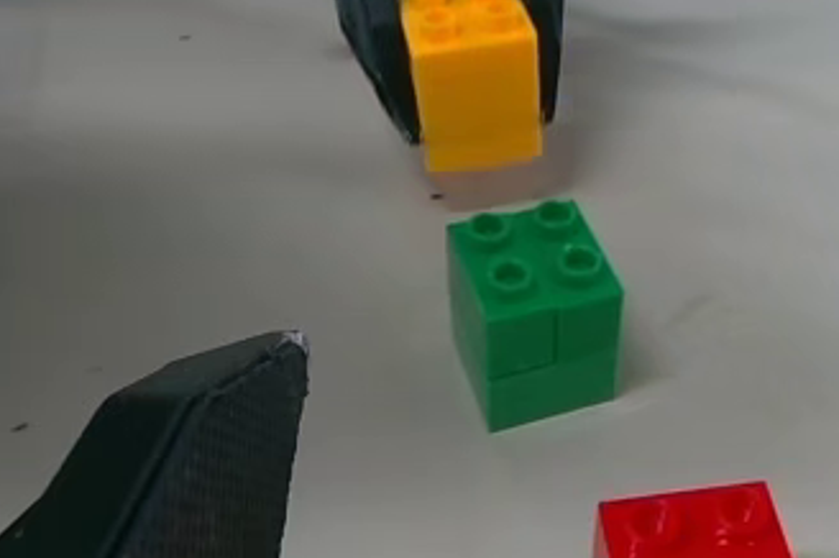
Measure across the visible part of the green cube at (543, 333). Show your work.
Physical size ≈ 3.9 cm
Endpoints: (512, 214), (564, 409)
Apparent size = √((564 - 512)² + (409 - 214)²) = 202 px
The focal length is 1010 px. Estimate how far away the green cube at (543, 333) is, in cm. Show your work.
Depth = focal length × physical size / apparent size = 1010 × 3.9 / 202 = 19.5 cm
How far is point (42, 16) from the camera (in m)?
0.285
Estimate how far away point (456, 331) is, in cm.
20.4
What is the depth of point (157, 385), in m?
0.077
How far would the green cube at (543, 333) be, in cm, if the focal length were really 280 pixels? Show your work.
Depth = focal length × physical size / apparent size = 280 × 3.9 / 202 = 5.4 cm
